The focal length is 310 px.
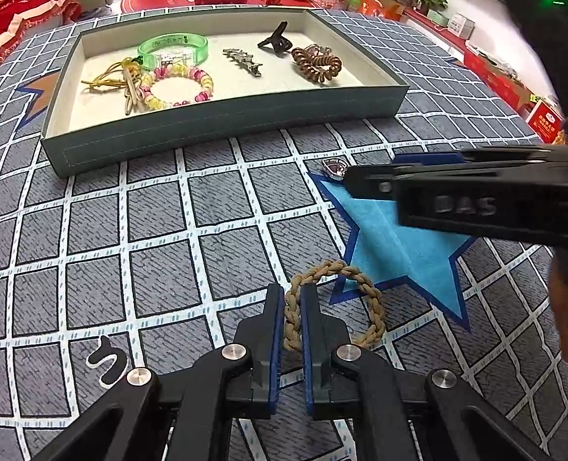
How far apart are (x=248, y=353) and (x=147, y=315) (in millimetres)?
77

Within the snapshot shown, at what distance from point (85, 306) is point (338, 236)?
14.4cm

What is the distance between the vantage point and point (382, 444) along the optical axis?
4.9cm

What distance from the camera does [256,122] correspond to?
20.3 cm

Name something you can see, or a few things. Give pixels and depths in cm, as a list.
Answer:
- grey checked cloth (91,247): 14.5 cm

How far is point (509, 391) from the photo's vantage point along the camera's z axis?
128mm

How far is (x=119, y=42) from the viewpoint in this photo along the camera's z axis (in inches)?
10.33

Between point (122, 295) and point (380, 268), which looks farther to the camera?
point (380, 268)

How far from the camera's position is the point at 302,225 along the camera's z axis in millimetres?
175

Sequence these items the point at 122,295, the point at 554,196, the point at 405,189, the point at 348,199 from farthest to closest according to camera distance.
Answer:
the point at 348,199 → the point at 122,295 → the point at 405,189 → the point at 554,196

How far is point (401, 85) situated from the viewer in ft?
0.75

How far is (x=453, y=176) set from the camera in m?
0.09

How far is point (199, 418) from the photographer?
0.06m

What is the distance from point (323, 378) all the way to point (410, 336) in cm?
9.2

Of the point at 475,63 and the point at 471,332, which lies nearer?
the point at 471,332

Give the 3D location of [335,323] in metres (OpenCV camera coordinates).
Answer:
(0.017, 0.030, 0.096)

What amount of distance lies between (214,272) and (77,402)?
0.10m

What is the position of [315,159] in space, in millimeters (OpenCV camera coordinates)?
(22, -49, 208)
